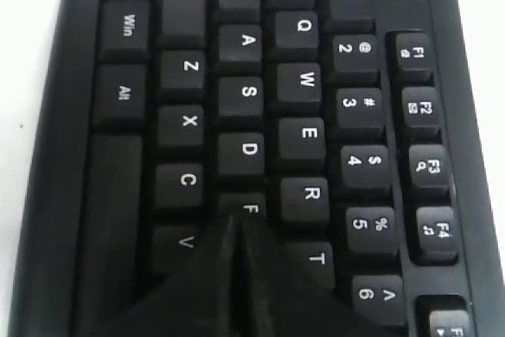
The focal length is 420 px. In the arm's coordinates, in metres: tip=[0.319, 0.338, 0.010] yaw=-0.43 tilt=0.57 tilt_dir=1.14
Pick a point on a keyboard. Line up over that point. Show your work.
Keyboard: at (291, 91)
Where the gripper would land: (237, 265)
Offset right in the image: about 0.017 m
Offset up in the image: about 0.055 m
Image right, in the arm's axes = (cos(yaw), sin(yaw)) = (cos(-0.43), sin(-0.43)) = (0.909, -0.417)
Image up, in the arm's axes = (-sin(yaw), cos(yaw)) = (0.417, 0.909)
Move = offset right * image right + offset up * image up = 0.017 * (0.909, -0.417) + 0.055 * (0.417, 0.909) = (0.038, 0.043) m
Goal = tip + move = (0.319, 0.338) + (0.038, 0.043) = (0.357, 0.381) m
Distance to move = sqrt(0.038^2 + 0.043^2) = 0.057 m
Already lined up (within 0.02 m)? 0.057 >= 0.02, so no
